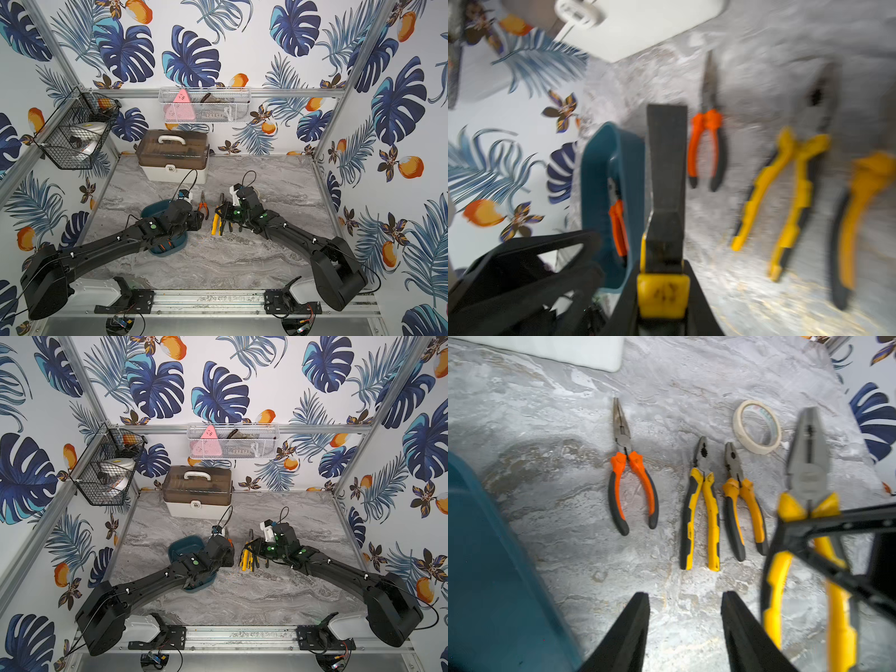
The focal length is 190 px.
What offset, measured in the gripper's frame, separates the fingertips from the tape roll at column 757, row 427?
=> Right: 13 cm, then up: 3 cm, then forward: 31 cm.
